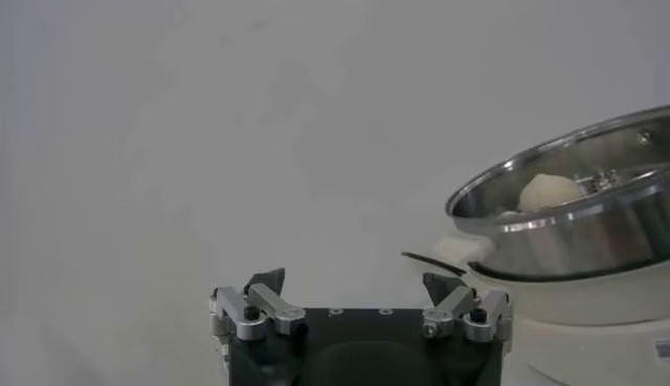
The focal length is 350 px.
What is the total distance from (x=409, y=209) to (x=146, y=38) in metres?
0.562

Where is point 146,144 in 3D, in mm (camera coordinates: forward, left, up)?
(617, 340, 98)

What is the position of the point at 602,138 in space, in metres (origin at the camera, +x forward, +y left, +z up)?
(0.480, -0.375, 0.084)

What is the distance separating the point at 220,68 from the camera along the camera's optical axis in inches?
24.02

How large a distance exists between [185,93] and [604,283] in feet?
2.122

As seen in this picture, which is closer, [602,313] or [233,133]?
[602,313]

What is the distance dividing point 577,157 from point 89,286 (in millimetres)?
852

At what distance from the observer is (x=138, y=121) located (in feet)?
2.006

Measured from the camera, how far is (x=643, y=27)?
668 millimetres

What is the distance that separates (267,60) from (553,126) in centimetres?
56.1

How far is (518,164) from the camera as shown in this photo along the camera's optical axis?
0.522 m

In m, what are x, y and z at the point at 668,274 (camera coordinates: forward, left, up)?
(0.289, -0.281, -0.063)

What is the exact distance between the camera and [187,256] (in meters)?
0.642

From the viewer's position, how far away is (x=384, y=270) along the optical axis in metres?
0.671

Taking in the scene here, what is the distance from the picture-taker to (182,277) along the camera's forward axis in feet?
2.118

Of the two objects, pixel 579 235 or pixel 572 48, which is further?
pixel 572 48

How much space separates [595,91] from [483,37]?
0.258 metres

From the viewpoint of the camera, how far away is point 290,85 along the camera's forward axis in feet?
2.034

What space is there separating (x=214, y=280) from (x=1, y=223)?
1.272 ft

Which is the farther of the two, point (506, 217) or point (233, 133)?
point (233, 133)

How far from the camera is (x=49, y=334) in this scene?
641mm
